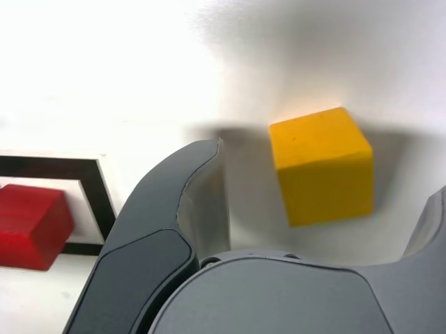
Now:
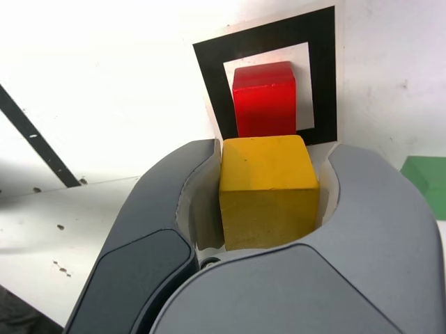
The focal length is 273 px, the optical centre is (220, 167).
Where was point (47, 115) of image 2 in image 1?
out of view
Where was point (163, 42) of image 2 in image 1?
out of view
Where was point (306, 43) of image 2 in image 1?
[78, 180]
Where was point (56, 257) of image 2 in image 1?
out of view
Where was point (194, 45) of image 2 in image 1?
out of view
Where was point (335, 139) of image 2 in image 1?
hidden
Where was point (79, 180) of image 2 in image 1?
out of view
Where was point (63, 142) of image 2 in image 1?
out of view
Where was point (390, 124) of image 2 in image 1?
hidden
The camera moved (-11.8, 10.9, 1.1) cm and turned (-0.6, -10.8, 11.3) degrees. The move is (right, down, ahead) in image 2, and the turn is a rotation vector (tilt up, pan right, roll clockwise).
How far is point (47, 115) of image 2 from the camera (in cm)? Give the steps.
Match in image 1: out of view, so can't triangulate
Estimated depth: about 24.5 cm
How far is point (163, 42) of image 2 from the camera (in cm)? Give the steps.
Match in image 1: out of view, so can't triangulate
Estimated depth: about 19.6 cm
